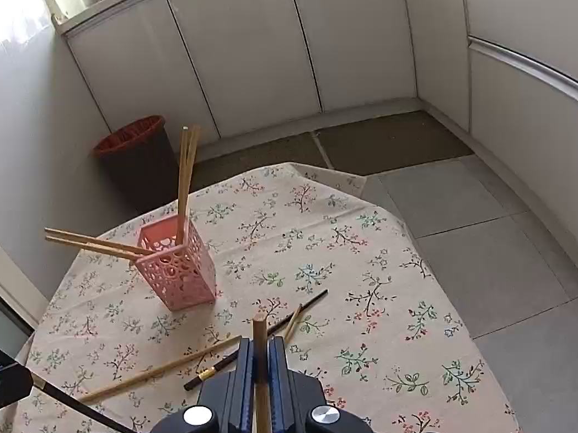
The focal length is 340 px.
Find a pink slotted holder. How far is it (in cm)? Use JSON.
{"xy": [180, 274], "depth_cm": 40.4}
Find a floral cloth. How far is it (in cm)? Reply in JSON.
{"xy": [391, 351], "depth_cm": 32.3}
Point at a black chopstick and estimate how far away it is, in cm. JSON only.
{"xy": [226, 361], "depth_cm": 36.8}
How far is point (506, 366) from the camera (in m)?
0.488
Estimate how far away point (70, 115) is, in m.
0.916
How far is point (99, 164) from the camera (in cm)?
107.0
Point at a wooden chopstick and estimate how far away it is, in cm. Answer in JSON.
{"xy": [128, 383], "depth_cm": 37.9}
